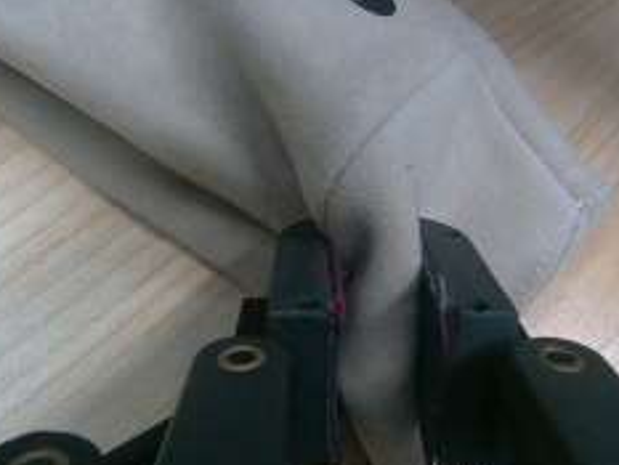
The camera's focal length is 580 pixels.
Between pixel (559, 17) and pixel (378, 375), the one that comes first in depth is pixel (378, 375).
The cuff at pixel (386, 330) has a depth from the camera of 9 cm.
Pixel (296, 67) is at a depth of 10 cm.
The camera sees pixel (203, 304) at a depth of 11 cm.
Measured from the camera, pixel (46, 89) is 11 cm away.
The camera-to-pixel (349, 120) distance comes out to 10 cm.
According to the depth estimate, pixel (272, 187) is 10 cm from the camera.
